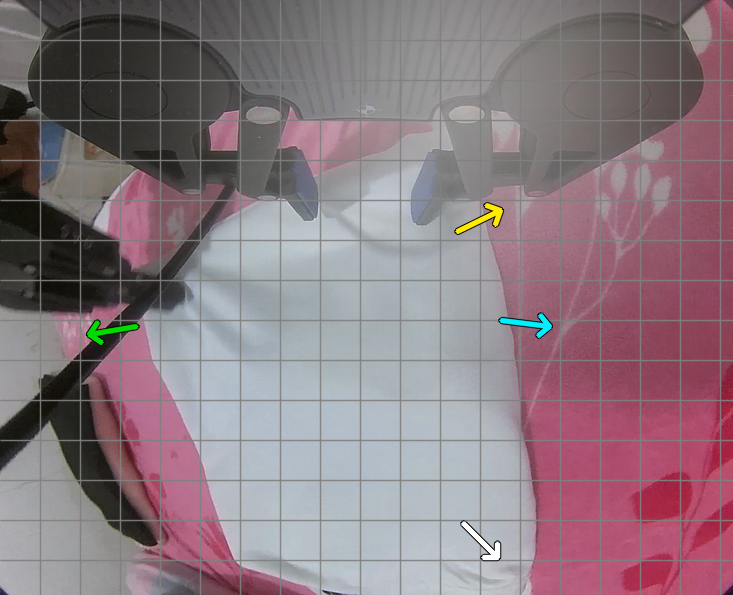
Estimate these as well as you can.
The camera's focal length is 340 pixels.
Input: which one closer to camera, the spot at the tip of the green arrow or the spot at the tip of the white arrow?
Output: The spot at the tip of the white arrow is closer.
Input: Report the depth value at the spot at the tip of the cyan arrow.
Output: The depth is 15.3 cm.
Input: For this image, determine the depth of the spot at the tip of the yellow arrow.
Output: It's 16.0 cm away.
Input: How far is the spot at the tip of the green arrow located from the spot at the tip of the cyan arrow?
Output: Looks like 54.2 cm.
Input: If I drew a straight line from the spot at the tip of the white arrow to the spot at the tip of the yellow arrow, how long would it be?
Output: approx 19.2 cm
